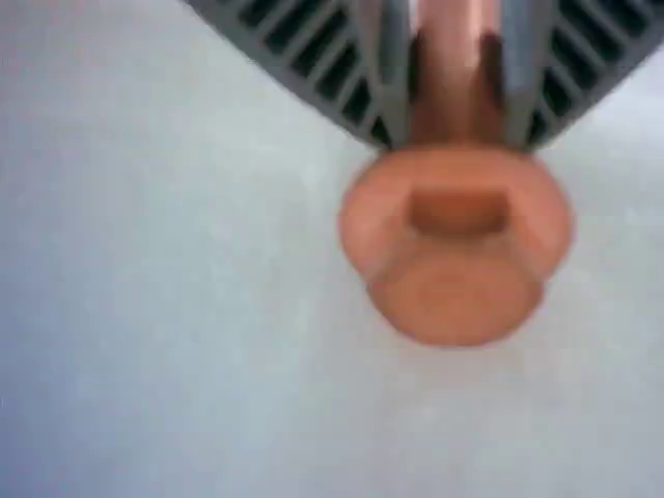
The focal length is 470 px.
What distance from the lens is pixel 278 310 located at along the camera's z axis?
14.4cm

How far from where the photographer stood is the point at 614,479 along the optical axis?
0.188m

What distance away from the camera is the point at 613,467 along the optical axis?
18.2cm

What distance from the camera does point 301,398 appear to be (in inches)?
6.94

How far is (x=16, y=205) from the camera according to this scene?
0.130 m

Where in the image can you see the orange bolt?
(455, 244)
